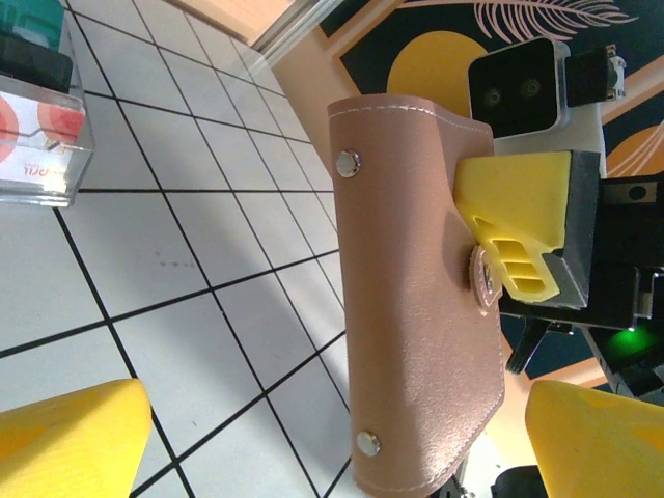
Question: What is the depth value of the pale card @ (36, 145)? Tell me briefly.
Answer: 24.9 centimetres.

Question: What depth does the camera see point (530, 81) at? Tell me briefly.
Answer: Roughly 19.1 centimetres.

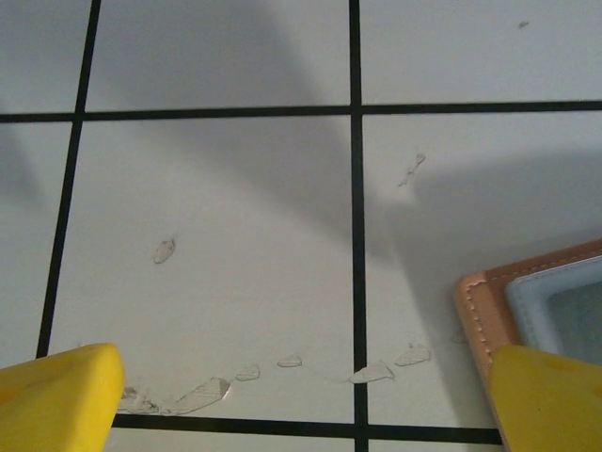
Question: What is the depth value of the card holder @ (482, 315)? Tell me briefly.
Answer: 10.9 centimetres.

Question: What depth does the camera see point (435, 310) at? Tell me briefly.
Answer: Roughly 11.0 centimetres.

